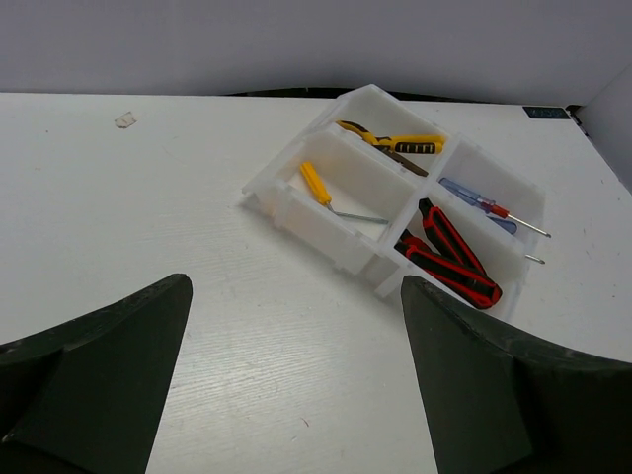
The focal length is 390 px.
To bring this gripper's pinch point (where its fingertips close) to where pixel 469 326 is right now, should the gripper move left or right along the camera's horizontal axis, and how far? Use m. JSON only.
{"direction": "right", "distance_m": 0.044}

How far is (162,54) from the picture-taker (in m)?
0.52

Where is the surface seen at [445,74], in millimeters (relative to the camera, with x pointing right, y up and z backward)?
(242, 293, -680)

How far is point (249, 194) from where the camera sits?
498 millimetres

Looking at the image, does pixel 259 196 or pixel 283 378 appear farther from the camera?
pixel 259 196

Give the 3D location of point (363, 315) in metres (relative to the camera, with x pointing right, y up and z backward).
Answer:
(0.064, -0.086, -0.448)

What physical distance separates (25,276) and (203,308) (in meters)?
0.18

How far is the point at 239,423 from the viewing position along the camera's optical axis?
0.36 m

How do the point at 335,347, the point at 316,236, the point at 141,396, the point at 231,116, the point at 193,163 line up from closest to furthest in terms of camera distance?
1. the point at 141,396
2. the point at 335,347
3. the point at 316,236
4. the point at 193,163
5. the point at 231,116

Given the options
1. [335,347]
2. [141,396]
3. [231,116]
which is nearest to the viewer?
[141,396]

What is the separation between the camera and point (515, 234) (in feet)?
1.80

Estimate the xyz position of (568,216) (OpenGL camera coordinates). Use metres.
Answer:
(0.418, 0.039, -0.617)

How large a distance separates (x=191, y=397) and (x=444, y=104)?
24.77 inches

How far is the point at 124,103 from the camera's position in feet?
1.74

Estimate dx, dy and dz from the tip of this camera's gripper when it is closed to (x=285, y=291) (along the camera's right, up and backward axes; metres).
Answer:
(-0.020, -0.041, -0.292)

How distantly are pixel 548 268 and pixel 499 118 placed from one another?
12.41 inches

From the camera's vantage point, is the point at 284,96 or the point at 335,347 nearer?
the point at 335,347

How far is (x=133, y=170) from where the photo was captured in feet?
1.57

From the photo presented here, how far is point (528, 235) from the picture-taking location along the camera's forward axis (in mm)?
520

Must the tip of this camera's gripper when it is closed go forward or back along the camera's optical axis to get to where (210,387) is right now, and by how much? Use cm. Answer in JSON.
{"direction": "forward", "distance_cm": 22.3}

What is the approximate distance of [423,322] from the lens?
122mm

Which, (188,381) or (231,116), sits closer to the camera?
(188,381)

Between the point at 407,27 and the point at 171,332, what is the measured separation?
60.6 centimetres

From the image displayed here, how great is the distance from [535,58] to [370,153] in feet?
1.47

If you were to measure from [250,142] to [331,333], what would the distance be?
28.8 cm

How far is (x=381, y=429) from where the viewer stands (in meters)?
0.39

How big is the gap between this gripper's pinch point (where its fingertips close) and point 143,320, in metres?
0.06
